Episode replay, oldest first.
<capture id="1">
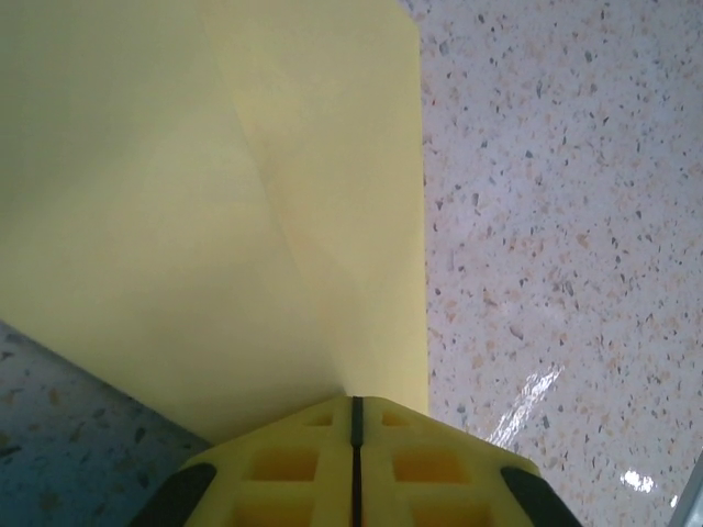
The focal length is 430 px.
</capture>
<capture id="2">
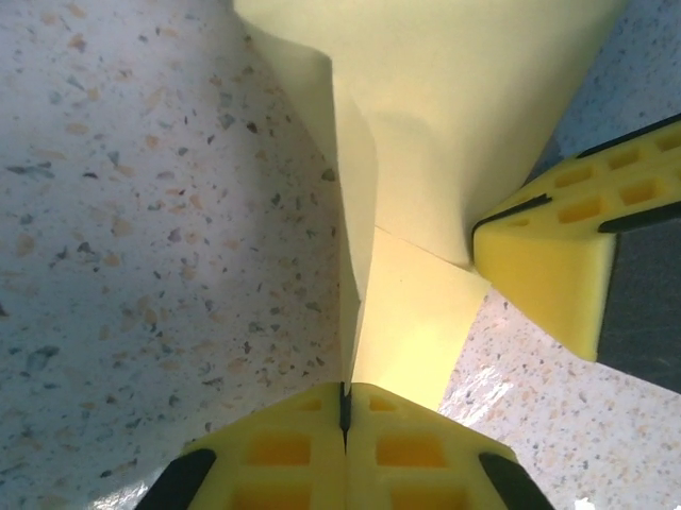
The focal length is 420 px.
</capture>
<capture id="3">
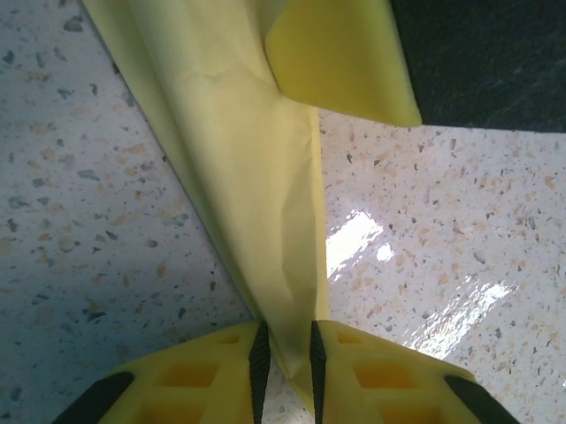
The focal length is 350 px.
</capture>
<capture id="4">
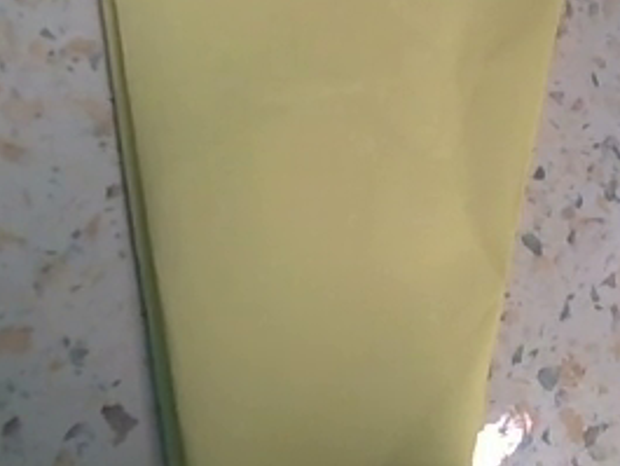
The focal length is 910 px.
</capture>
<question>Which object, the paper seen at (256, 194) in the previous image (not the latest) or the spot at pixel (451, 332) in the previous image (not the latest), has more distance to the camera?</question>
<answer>The spot at pixel (451, 332) in the previous image (not the latest), I'd say.</answer>
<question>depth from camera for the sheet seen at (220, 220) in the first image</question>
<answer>88 millimetres or so.</answer>
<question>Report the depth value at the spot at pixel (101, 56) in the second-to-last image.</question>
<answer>Maybe 77 millimetres.</answer>
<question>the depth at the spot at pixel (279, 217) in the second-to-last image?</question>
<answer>Roughly 90 millimetres from the viewpoint.</answer>
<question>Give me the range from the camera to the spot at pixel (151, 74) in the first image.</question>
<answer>Close to 82 millimetres.</answer>
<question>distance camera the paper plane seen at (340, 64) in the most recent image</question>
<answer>Close to 98 millimetres.</answer>
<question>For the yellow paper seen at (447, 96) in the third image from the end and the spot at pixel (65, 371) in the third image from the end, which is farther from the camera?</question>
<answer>I think the yellow paper seen at (447, 96) in the third image from the end.</answer>
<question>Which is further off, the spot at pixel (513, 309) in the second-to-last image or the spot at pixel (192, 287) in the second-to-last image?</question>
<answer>The spot at pixel (513, 309) in the second-to-last image is the farther one.</answer>
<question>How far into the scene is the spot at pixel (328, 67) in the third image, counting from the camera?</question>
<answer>Looks like 67 millimetres.</answer>
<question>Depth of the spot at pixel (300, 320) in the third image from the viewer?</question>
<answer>Around 94 millimetres.</answer>
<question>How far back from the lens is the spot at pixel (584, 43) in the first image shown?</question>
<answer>It's roughly 140 millimetres from the lens.</answer>
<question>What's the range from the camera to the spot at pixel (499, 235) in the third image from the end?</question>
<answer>That's 108 millimetres.</answer>
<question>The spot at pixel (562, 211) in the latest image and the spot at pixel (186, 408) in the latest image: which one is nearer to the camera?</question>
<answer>I'd say the spot at pixel (186, 408) in the latest image.</answer>
